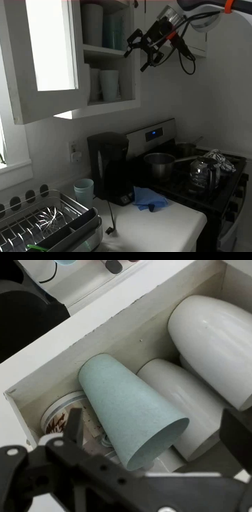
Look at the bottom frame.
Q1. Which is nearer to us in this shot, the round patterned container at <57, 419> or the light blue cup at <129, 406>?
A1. the light blue cup

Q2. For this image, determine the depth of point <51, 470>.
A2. 11 cm

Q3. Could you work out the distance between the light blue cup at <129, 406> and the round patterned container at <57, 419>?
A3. 11 cm

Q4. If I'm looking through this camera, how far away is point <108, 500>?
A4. 8 cm

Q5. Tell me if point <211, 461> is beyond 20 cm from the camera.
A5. yes

